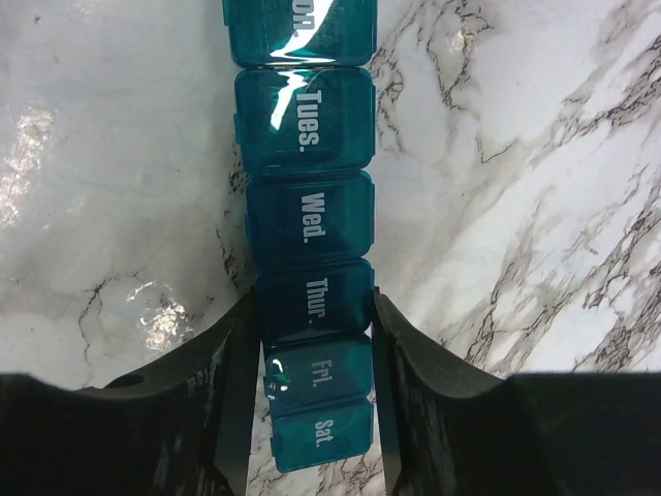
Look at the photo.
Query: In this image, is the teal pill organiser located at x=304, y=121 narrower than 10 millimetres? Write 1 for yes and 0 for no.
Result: 0
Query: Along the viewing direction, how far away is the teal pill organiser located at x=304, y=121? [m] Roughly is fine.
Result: 0.11 metres
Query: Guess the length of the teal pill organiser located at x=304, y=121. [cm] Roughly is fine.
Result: 4 centimetres
